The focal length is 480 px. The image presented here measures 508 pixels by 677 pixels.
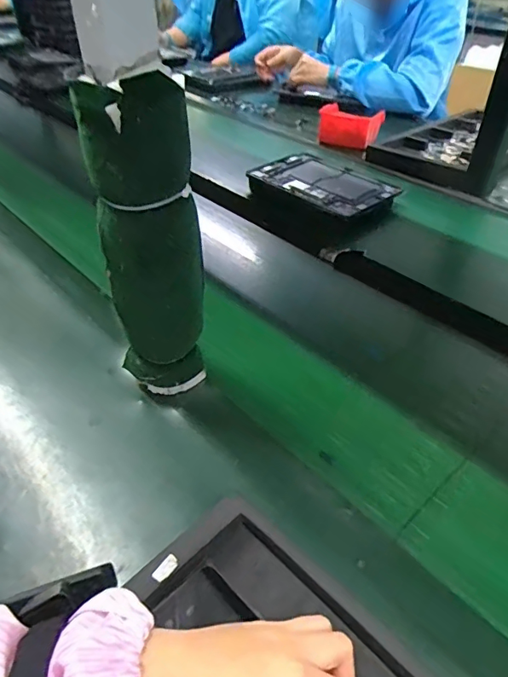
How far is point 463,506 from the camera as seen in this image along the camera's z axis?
422 mm

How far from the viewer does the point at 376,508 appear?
1.381 feet

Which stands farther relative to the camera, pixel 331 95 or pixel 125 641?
pixel 331 95

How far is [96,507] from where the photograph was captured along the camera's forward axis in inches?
16.79

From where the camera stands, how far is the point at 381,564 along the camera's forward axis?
38.2cm

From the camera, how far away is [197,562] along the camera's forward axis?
359 mm

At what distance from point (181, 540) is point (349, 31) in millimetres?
1330

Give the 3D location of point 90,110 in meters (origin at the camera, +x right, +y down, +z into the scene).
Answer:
(-0.102, -0.143, 0.300)

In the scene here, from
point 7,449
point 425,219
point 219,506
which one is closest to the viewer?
point 219,506

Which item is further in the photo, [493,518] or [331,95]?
[331,95]

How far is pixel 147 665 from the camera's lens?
255mm

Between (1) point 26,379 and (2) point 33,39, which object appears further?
(2) point 33,39

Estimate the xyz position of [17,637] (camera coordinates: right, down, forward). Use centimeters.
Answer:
(-13.7, 17.4, 27.8)

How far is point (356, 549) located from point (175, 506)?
0.533 feet

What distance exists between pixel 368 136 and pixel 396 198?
268 millimetres

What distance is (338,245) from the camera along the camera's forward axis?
774mm

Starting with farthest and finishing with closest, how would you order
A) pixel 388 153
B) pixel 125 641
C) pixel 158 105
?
pixel 388 153, pixel 158 105, pixel 125 641

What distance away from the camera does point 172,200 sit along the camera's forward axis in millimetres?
370

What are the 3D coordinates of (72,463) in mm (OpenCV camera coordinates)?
(-176, 121, 465)

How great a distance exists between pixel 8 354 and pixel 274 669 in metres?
0.480

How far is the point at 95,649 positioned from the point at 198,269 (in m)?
0.292

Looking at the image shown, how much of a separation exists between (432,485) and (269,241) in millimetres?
447

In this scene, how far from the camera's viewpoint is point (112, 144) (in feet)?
1.060
